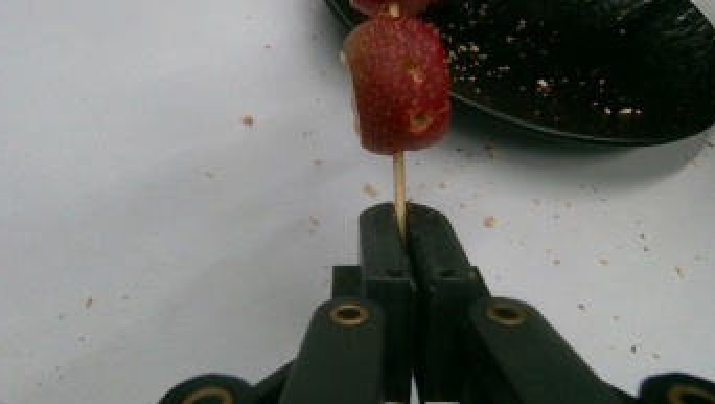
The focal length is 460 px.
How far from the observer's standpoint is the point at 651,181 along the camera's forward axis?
0.193 m

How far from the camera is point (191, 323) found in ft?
0.406

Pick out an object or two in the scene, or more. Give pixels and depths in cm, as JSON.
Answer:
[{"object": "white tabletop", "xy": [97, 174], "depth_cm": 14.8}]

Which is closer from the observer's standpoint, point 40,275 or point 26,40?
point 40,275

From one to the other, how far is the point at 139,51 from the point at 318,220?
0.359 ft

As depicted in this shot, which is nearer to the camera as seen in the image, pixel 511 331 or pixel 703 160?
pixel 511 331

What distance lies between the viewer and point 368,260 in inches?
3.28

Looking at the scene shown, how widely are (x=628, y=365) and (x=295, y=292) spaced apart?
0.105 metres

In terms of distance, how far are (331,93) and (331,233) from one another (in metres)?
0.070

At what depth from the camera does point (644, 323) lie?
0.149 metres

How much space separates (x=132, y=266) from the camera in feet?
0.428

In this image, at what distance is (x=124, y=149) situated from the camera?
15.6 cm

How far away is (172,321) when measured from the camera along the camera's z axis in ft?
0.404

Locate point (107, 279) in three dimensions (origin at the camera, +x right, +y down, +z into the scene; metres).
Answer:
(-0.071, 0.022, 0.127)

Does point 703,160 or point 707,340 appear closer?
point 707,340

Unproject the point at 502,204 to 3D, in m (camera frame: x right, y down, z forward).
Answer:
(0.054, 0.001, 0.170)

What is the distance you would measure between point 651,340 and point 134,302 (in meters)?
0.159

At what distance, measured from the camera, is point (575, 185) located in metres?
0.184
